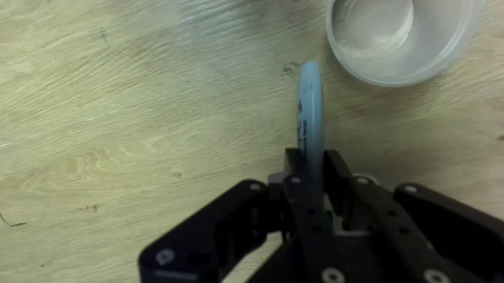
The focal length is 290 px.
Check the length of the pen seen at (310,106). Answer in inches. Approx. 2.6 inches.
From this photo, how wide is the pen seen at (310,106) (inches)? Approx. 0.6 inches.
distance from camera to the bowl seen at (432,35) (inches)? Approx. 10.4 inches.
